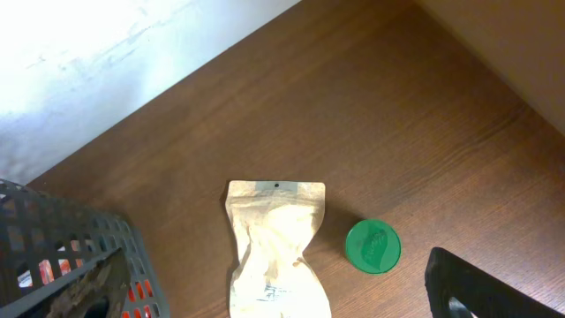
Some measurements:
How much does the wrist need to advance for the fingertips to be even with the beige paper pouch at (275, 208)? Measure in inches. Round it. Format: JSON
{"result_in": 11}

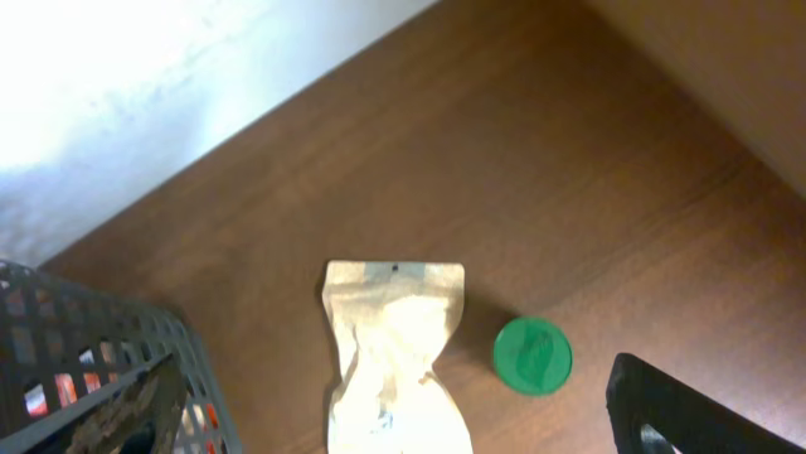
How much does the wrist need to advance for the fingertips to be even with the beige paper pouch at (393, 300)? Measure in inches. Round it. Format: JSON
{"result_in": 11}

